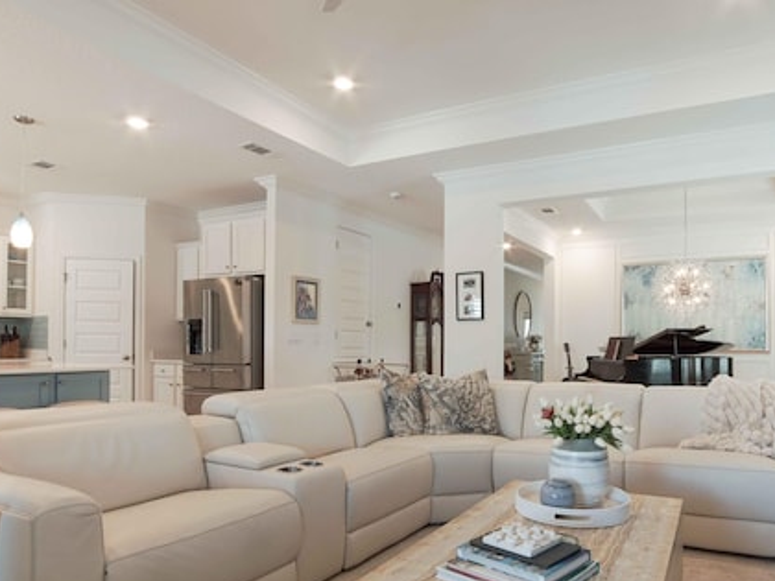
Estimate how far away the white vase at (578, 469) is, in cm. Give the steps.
Edge pixels: (578, 440), (578, 507)
Physical span ≈ 25.0 cm
Apparent span = 507 - 440 = 67 px
Focal length ≈ 580 px
Depth = focal length · physical span / apparent span = 580 · 25.0 / 67 = 216.4 cm
